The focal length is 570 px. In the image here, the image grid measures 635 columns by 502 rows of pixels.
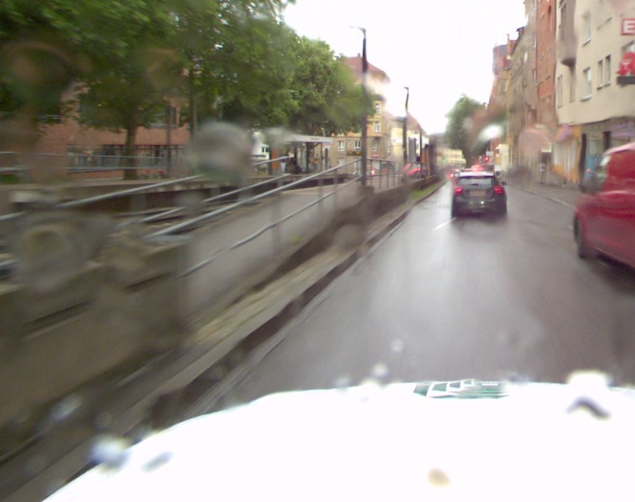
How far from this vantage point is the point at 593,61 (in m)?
24.0

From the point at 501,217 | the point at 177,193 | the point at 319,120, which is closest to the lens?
the point at 501,217

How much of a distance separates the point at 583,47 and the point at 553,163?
12.4 meters

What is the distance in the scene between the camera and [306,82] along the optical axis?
63010mm

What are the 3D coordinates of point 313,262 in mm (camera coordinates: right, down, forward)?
(2, 149, 8473)

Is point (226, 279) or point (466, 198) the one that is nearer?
point (226, 279)

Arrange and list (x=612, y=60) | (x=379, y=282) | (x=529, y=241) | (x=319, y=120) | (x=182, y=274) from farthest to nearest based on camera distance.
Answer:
(x=319, y=120)
(x=612, y=60)
(x=529, y=241)
(x=379, y=282)
(x=182, y=274)

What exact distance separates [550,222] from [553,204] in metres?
8.07

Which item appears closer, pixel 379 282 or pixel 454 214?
pixel 379 282

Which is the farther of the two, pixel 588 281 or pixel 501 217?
pixel 501 217

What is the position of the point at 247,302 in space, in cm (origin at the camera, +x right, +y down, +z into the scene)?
(-62, 47, 607)

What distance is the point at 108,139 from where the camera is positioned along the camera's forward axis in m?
50.4

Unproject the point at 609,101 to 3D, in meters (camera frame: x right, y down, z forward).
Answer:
(12.15, -6.03, 21.46)

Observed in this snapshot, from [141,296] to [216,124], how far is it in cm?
4889

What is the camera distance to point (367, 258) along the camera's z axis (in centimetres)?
966

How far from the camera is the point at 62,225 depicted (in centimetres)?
1806

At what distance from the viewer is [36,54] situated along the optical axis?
22869 millimetres

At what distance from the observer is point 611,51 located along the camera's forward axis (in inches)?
817

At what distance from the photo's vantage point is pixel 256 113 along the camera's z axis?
4869 centimetres

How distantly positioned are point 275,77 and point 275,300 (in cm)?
3317

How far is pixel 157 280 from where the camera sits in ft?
14.4

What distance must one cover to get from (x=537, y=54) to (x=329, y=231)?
138 feet

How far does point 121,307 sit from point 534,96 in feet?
158
